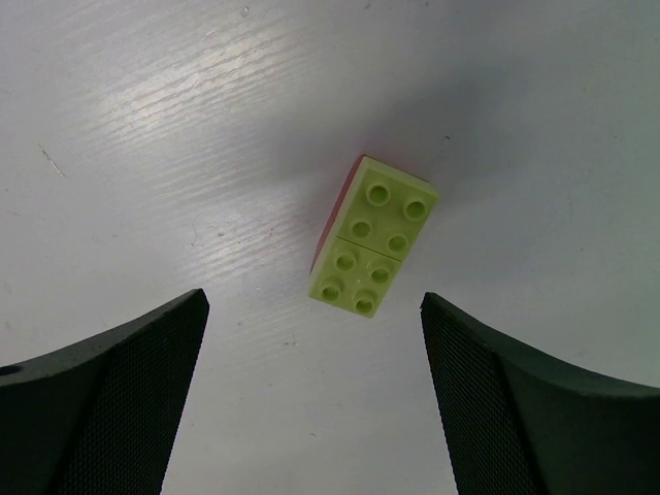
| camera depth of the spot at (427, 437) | 10.5 in |
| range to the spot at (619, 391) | 2.4 in |
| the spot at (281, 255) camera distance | 8.3 in |
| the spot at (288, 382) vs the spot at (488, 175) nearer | The spot at (488, 175) |
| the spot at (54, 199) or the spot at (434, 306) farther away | The spot at (54, 199) |
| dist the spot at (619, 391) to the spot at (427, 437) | 9.1 in |
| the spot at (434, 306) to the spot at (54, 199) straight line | 7.4 in |
